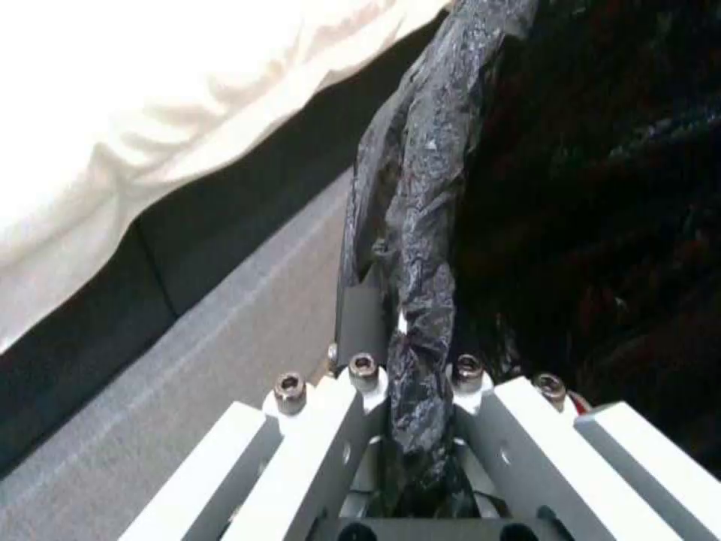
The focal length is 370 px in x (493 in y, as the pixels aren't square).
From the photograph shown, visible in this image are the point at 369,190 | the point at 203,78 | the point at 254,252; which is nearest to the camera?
the point at 369,190

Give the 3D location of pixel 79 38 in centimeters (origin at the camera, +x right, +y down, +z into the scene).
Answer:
(-18.4, -11.5, 23.6)

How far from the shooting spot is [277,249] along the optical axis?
0.48 metres

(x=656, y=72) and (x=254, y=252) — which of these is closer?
(x=656, y=72)

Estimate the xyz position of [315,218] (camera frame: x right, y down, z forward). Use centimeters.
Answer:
(-6.8, -6.1, 52.6)

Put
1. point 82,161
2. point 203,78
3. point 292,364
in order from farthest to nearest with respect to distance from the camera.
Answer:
point 292,364
point 203,78
point 82,161

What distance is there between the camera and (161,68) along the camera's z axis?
0.28m

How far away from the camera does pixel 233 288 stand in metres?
0.45

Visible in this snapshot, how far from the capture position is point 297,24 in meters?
0.37

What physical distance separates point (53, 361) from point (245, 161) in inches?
9.06

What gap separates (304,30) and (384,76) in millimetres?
230

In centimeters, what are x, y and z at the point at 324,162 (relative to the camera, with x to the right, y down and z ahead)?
(-5.5, -12.2, 53.0)

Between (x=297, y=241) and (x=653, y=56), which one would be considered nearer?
(x=653, y=56)

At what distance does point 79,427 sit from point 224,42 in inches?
11.71

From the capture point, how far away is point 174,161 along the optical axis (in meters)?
0.32

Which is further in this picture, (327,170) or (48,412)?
(327,170)

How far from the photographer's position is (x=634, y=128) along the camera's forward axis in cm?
16.7

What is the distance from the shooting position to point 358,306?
116 mm

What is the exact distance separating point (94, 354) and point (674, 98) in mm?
450

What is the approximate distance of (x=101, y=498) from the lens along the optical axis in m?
0.36

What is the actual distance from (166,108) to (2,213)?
0.380 ft

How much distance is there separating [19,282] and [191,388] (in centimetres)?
18.8

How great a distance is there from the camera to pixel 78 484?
33.9 centimetres
